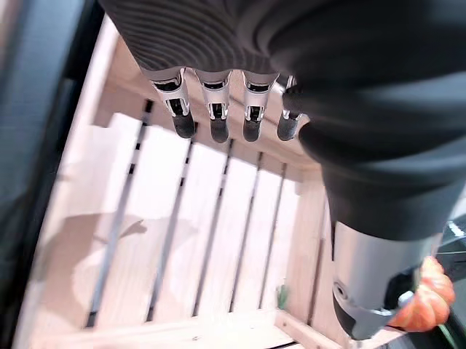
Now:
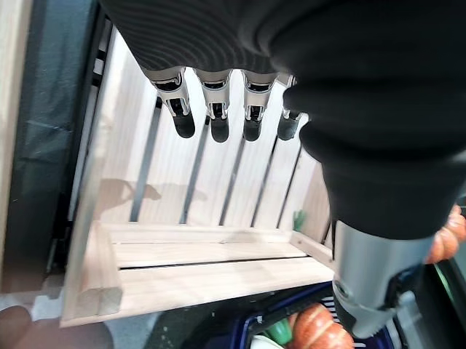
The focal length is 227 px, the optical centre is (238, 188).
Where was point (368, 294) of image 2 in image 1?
on the gripper
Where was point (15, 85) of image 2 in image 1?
out of view
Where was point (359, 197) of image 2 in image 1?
on the gripper
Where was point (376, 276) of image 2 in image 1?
on the gripper
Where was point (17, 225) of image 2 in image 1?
out of view
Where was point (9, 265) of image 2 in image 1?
out of view
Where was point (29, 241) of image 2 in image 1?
out of view
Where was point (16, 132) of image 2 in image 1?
out of view
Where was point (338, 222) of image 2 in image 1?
on the gripper
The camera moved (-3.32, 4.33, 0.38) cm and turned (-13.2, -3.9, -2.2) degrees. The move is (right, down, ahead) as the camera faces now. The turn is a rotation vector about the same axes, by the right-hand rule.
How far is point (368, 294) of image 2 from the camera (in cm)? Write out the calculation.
Same point in image 1: it moves with the camera, so can't triangulate
Estimated depth ≈ 7.7 cm
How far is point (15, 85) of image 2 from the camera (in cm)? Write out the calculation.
Same point in image 1: out of view, so can't triangulate
Estimated depth ≈ 14.7 cm
